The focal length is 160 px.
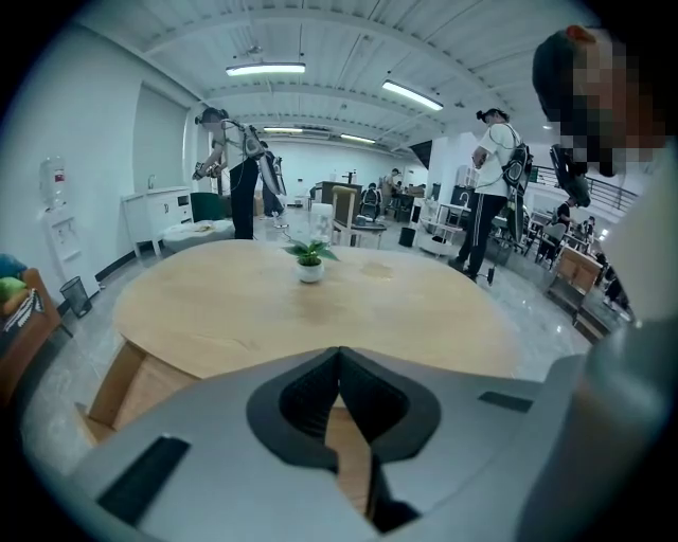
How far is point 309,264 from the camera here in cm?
33.0

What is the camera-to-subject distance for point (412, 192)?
433.3 centimetres

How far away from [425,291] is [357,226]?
0.912 metres

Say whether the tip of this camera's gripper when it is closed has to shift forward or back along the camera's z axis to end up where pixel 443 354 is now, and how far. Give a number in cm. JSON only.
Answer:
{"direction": "forward", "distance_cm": 8.9}

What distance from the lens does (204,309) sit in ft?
0.756

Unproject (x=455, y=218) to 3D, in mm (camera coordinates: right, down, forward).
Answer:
(2732, -1189, 3136)

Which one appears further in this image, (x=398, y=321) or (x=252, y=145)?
(x=252, y=145)

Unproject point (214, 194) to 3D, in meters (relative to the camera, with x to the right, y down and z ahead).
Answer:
(-2.249, -1.377, 2.323)

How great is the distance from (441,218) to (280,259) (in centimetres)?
418.5

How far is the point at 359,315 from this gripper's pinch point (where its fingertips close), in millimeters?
163

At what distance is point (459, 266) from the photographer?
1.701 m

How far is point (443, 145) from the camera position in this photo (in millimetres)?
3043

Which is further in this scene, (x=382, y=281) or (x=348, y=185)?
(x=348, y=185)

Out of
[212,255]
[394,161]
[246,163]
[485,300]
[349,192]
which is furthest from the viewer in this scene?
[394,161]

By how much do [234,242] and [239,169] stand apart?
46.47 inches

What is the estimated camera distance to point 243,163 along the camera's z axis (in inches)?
46.53

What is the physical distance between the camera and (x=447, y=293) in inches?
13.94

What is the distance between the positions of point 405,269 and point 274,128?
5.703 m

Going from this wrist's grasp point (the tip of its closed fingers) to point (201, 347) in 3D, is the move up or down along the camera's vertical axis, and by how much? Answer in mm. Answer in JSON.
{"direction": "down", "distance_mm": 56}

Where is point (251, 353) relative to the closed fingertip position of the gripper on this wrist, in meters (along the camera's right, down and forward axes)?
(-0.121, 0.057, 0.070)

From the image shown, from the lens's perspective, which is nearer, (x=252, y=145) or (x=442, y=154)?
(x=252, y=145)

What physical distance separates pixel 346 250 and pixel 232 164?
1503mm

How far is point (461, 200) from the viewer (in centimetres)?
279.6

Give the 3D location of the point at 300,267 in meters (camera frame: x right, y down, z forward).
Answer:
(-0.077, -0.004, 0.321)

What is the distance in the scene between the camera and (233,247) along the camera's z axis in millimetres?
498

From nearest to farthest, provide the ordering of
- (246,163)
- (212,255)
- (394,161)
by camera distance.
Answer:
(212,255) → (246,163) → (394,161)

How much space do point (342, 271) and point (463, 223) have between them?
389.2cm
